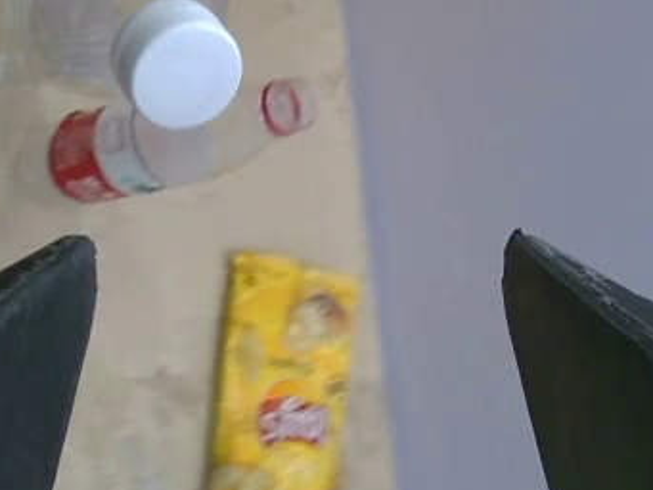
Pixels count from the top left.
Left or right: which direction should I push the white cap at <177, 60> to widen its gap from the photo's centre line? left
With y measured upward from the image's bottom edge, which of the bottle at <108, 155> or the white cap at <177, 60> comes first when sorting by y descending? the white cap
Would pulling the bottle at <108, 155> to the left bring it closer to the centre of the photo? no
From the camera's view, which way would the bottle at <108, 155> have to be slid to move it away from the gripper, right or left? left
